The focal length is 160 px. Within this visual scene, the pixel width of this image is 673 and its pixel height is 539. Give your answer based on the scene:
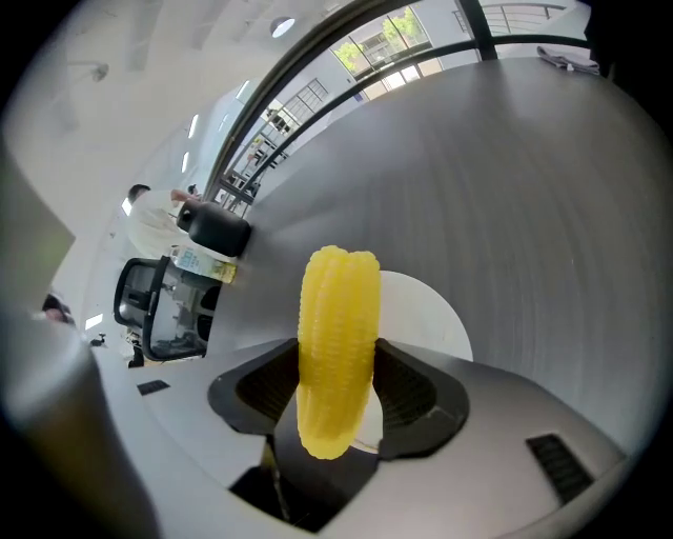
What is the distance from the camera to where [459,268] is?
117 mm

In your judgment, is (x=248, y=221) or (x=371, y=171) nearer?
(x=371, y=171)

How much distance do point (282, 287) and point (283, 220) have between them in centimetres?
17.4

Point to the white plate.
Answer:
(431, 315)

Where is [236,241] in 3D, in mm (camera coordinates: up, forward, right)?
(68, 461, -331)

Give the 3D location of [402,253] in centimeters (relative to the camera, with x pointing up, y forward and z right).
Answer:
(1.0, 15.6, 6.4)

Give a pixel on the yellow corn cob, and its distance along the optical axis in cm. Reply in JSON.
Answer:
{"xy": [340, 326], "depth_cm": 8.2}

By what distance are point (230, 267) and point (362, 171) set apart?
0.48m

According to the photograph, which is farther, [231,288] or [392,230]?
[231,288]

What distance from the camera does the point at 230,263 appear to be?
476 mm

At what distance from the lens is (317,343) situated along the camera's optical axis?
83 mm

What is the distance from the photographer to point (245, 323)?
321 millimetres

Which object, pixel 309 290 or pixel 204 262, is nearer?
pixel 309 290

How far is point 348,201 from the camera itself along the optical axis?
9.35 inches

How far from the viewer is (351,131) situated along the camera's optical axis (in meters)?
0.32

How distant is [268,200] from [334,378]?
554 mm

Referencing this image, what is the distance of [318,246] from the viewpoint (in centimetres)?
24.7

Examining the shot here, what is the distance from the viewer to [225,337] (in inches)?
14.97
